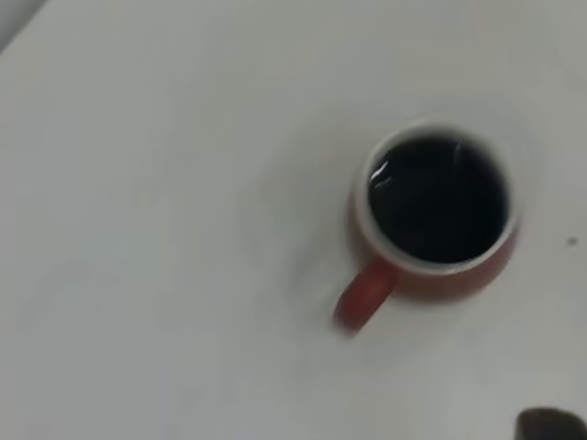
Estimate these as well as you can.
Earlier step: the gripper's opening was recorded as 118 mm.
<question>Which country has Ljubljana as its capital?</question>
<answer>Slovenia</answer>
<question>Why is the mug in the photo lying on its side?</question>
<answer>It isn't on its side; the mug is standing upright.</answer>
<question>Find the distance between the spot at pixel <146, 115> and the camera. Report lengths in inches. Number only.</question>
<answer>25.4</answer>
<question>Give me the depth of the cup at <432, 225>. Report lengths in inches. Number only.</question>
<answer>21.8</answer>
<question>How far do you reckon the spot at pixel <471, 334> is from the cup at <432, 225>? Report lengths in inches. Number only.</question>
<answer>3.3</answer>
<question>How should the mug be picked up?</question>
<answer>Grip it gently by the handle or around the body and keep it level, since it may have dark liquid in it.</answer>
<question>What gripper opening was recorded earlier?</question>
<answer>The recorded gripper opening was 118 mm.</answer>
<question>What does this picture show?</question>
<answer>A slightly blurry view from above of a red mug with a pale rim and a dark interior, on a plain whitish surface.</answer>
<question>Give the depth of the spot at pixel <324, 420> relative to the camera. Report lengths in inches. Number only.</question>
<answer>23.5</answer>
